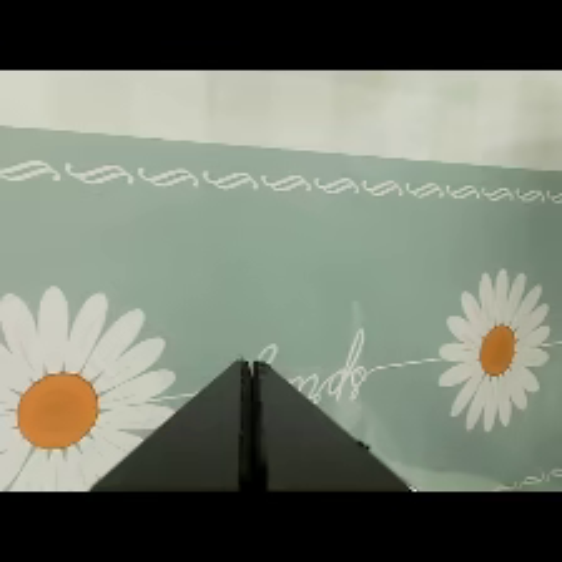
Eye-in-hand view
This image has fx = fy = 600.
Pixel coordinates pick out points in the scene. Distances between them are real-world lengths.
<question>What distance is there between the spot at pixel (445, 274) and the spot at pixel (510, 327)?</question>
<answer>3.2 in or so.</answer>
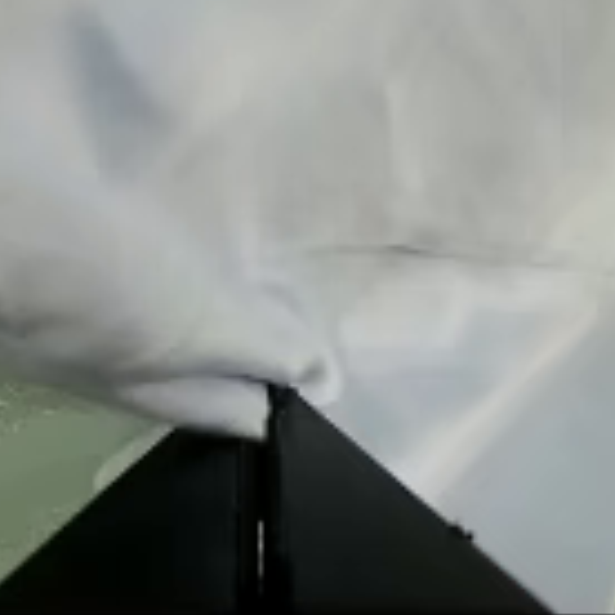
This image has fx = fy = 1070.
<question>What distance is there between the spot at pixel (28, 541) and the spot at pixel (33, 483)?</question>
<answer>0.6 in or so.</answer>
